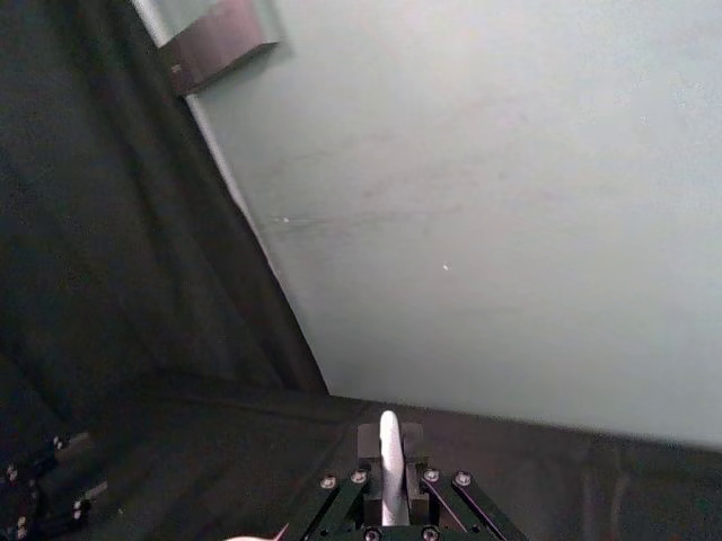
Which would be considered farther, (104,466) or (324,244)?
(324,244)

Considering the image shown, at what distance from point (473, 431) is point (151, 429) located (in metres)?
0.512

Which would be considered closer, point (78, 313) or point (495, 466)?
point (495, 466)

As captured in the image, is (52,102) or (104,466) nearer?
(104,466)

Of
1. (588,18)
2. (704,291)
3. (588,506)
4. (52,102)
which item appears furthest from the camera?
(52,102)

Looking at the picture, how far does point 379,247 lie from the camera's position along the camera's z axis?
2.708 ft

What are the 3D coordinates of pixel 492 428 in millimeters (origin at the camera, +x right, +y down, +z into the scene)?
(130, 156, 436)

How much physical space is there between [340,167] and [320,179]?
0.054 m

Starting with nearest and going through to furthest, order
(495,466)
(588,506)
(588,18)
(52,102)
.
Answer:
(588,506), (495,466), (588,18), (52,102)

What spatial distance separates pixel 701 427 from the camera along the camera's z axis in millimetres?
676

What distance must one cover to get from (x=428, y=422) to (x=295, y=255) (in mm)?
559

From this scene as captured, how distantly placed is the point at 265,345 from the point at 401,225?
0.450 metres

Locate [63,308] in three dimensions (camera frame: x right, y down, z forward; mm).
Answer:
(-549, 69, 814)

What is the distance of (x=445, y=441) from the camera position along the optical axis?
1.466ft

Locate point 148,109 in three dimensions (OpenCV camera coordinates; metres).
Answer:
(-0.407, -0.310, 0.846)

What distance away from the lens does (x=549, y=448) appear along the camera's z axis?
1.303ft

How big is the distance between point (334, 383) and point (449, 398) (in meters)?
0.307

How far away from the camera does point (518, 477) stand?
1.263 feet

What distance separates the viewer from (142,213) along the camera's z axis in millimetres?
873

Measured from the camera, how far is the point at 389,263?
0.830 meters

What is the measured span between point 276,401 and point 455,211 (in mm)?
399

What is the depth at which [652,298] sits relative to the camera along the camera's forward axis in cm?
61.9

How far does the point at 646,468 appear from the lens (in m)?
0.352
